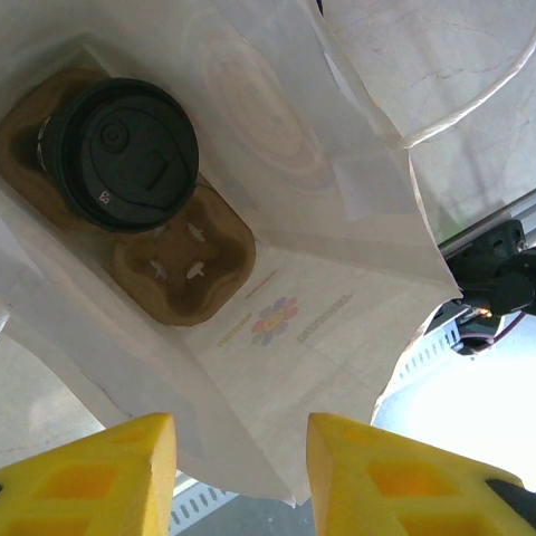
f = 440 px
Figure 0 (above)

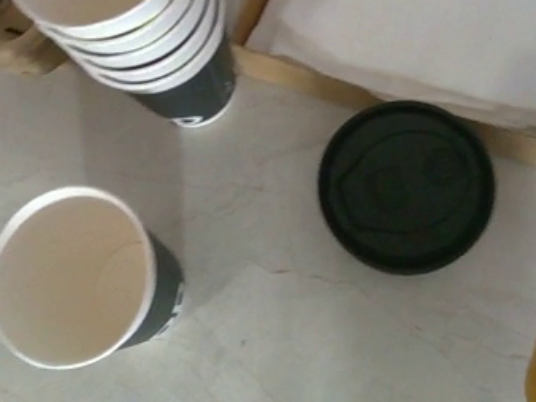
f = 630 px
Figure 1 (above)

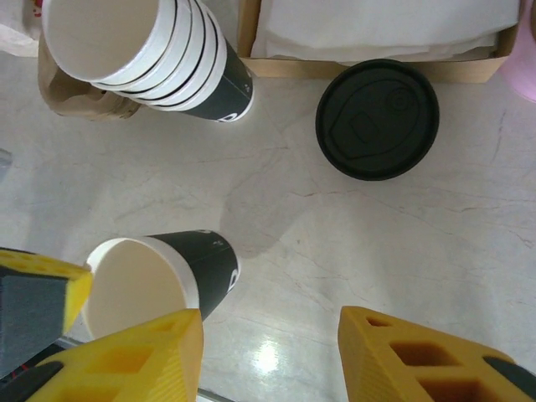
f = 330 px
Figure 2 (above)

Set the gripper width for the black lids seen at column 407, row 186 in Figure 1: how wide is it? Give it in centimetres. 8.7
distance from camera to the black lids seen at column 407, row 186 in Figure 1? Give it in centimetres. 30.9
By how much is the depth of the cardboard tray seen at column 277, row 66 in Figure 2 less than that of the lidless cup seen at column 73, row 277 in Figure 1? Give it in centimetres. 8.3
